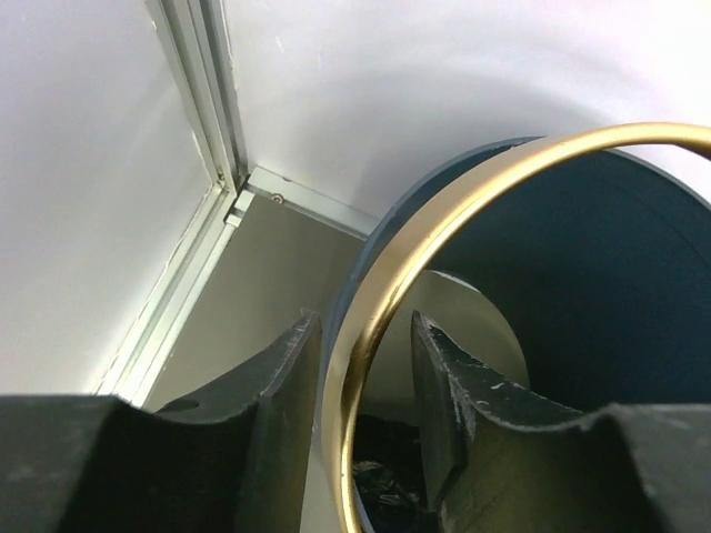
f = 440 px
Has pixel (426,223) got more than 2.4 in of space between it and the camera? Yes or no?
yes
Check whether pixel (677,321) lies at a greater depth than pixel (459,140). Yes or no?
no
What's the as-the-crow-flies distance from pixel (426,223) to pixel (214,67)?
9.5 in
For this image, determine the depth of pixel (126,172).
11.4 in
